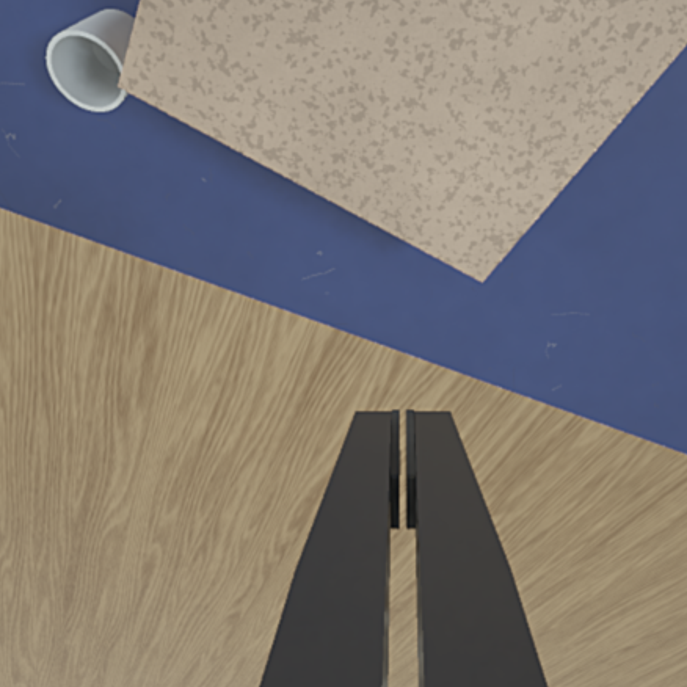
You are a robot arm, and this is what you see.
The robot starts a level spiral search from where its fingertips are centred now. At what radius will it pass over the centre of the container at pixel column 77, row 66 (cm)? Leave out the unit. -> 14.7
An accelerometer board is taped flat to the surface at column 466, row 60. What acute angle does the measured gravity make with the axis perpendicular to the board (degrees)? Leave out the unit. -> 0
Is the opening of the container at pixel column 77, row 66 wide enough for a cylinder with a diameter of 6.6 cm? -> no
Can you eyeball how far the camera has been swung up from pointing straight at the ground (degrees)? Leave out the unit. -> 42
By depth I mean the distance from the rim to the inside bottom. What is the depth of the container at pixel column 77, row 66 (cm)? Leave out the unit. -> 3.7
